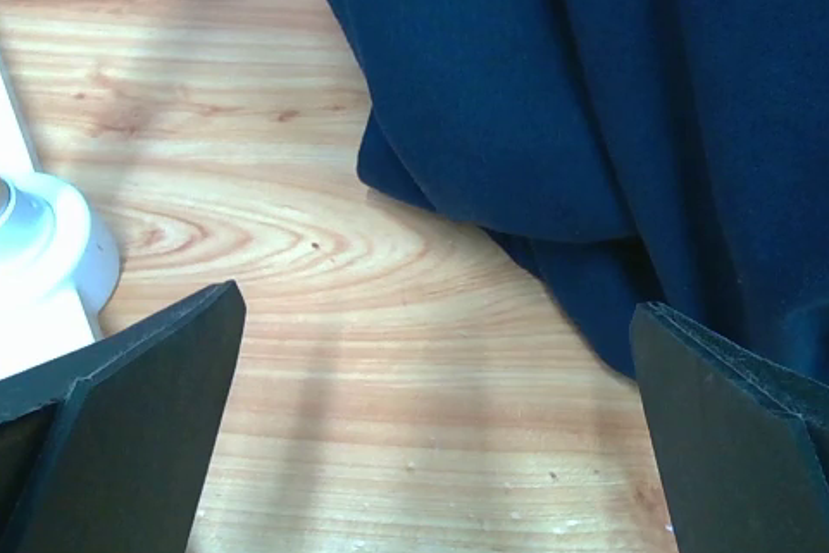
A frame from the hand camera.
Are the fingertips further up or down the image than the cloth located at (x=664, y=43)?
Down
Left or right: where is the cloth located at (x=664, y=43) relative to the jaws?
Right
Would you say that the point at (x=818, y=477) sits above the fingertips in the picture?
No
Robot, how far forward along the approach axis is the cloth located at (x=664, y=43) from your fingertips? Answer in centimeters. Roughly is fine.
5 cm
